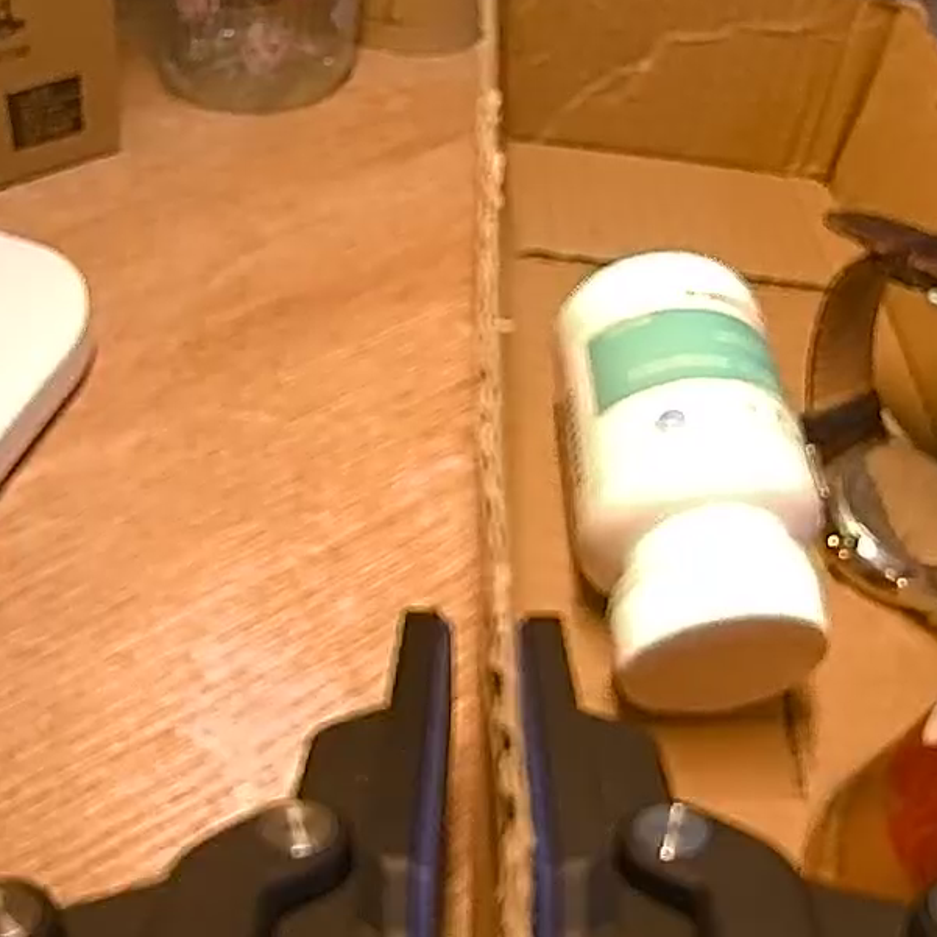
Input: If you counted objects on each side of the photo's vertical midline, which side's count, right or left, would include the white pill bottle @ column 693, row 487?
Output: right
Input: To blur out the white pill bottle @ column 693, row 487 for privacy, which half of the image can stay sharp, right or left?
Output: left
